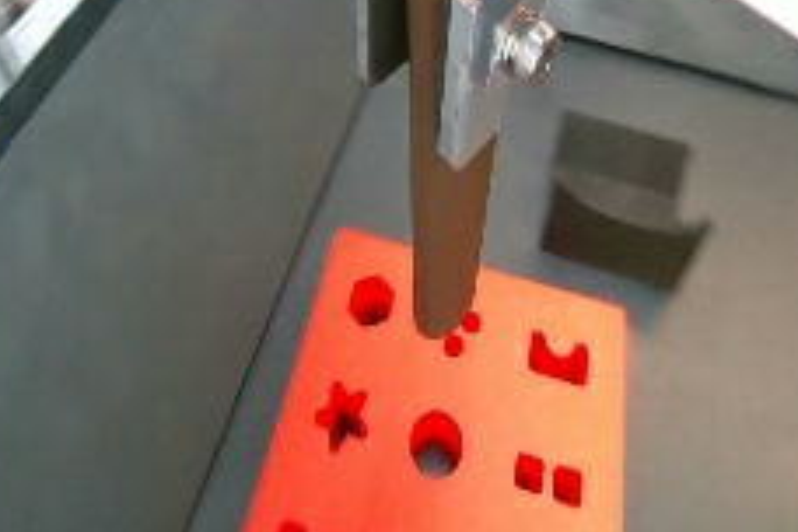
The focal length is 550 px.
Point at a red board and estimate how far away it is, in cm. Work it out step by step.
Location: (512, 418)
Endpoints: (274, 438), (620, 445)
Span in pixels = sqrt((620 - 274)^2 + (445 - 438)^2) = 346 px
Actual span ≈ 23.3 cm
Distance = focal length * actual span / span in pixels = 550 * 23.3 / 346 = 37.0 cm
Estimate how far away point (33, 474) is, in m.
0.330
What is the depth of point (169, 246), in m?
0.412
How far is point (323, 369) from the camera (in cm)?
39.4
